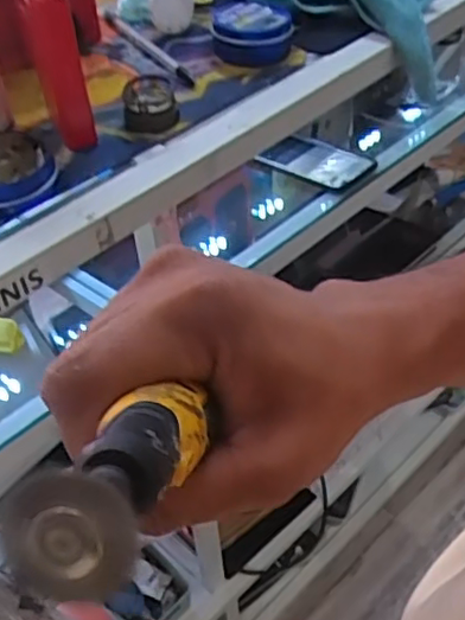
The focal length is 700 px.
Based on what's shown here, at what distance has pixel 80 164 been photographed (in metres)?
0.488

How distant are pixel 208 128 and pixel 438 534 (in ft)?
3.713

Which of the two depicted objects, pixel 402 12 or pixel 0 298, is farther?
pixel 402 12

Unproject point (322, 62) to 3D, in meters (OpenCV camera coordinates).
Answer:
(0.072, -0.195, 0.578)

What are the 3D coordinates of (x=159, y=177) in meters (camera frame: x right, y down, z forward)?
(-0.048, -0.087, 0.483)

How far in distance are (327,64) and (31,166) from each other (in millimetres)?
254

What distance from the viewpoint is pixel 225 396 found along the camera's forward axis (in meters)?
0.205

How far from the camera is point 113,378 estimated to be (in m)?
0.189

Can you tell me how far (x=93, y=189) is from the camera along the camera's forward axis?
0.464m

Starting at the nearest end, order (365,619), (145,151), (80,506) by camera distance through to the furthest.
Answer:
(80,506), (145,151), (365,619)

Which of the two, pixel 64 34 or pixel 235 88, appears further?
pixel 235 88

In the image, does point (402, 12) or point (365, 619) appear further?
point (365, 619)

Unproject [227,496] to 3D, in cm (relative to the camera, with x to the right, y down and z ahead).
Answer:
(-0.2, 5.4, 19.8)

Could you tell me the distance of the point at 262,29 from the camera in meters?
0.560

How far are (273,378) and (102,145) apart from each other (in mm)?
336

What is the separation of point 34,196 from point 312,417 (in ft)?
0.987

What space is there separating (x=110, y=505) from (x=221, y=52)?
1.648 feet

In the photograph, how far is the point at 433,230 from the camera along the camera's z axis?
137.0 cm

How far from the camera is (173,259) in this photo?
21.7 cm

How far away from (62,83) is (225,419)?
33.4 centimetres

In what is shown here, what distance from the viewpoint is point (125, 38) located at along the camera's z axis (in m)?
0.591

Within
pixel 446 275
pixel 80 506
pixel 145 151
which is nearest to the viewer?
pixel 80 506

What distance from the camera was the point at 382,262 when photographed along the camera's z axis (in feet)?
4.577
